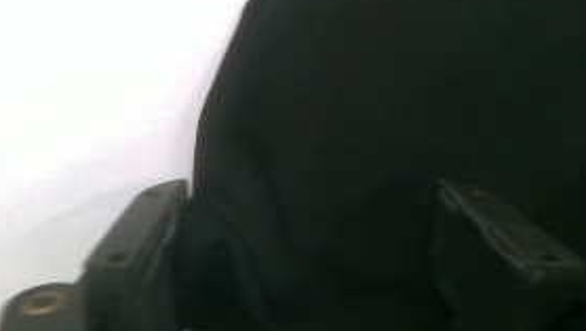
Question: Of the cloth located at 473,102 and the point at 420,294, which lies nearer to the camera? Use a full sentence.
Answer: Of the cloth located at 473,102 and the point at 420,294, nearest the camera position is the point at 420,294.

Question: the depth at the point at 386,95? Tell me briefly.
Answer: The scene depth at the point at 386,95 is 11.9 cm.

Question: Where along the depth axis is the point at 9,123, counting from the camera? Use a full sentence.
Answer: The picture puts the point at 9,123 at a depth of 11.2 cm.

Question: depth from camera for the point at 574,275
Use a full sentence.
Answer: The z-distance from the camera to the point at 574,275 is 6.8 cm.

